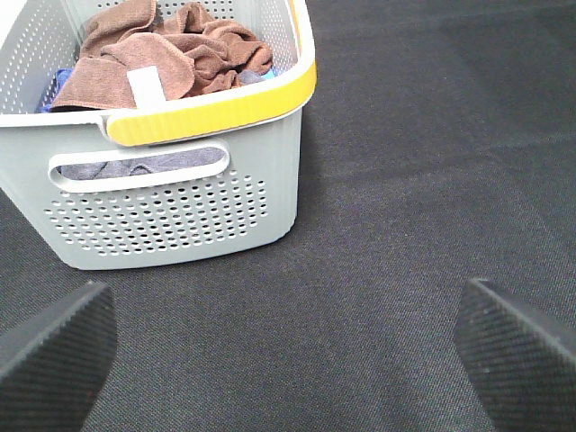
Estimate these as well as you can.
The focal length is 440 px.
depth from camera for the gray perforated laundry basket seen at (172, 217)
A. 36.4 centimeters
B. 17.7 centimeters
A

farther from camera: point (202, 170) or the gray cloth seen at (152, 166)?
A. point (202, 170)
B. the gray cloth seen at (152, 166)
B

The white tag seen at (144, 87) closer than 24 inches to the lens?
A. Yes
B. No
A

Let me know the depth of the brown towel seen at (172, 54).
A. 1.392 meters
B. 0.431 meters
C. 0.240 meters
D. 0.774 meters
B

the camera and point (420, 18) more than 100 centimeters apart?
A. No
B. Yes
A

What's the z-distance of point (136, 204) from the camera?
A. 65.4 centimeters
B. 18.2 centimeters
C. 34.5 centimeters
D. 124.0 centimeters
C

